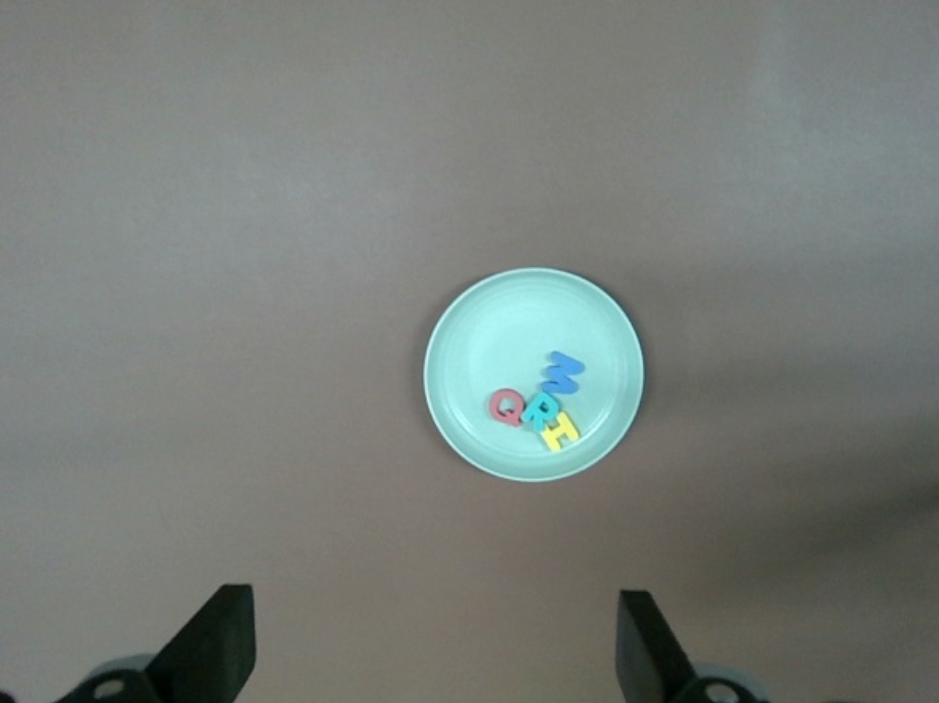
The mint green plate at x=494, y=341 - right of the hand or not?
Yes
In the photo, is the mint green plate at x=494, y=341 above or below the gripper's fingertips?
Above
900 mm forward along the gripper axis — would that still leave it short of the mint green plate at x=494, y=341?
No
